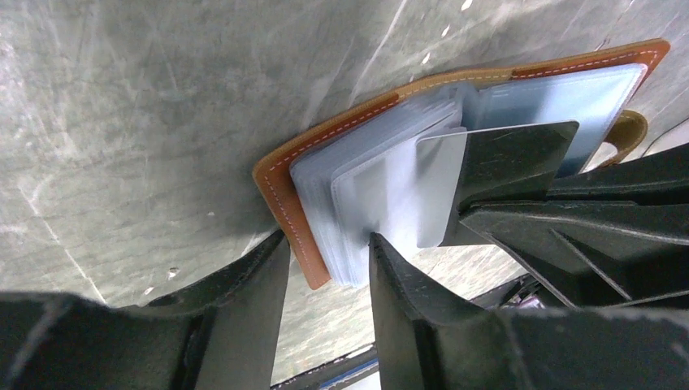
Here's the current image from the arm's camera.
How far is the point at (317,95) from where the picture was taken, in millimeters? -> 111 millimeters, roughly.
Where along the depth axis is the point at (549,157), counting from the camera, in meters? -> It's about 0.13 meters away.
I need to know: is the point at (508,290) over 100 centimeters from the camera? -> No
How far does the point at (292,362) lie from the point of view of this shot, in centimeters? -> It's about 29 centimeters away.
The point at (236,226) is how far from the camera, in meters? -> Close to 0.14 meters.
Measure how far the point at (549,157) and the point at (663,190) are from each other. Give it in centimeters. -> I get 5 centimeters.
